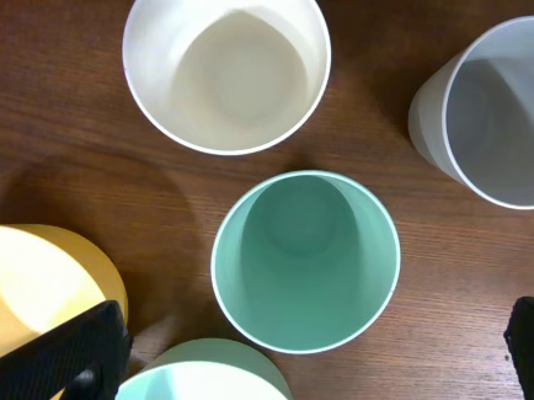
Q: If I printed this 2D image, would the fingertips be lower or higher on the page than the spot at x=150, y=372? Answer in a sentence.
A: The fingertips are higher in the 2D image.
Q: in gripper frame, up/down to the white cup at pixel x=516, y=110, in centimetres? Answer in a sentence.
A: According to the wrist camera, the white cup at pixel x=516, y=110 sits relative to the claw's center line at 0.9 cm up.
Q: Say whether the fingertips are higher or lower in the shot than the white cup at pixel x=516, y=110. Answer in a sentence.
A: The fingertips are lower in the shot.
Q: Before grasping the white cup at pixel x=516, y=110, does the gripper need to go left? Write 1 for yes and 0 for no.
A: 0
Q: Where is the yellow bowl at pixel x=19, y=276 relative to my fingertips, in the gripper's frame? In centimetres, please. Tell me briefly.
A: It's 18.1 cm left, 8.4 cm down and 11.6 cm forward.
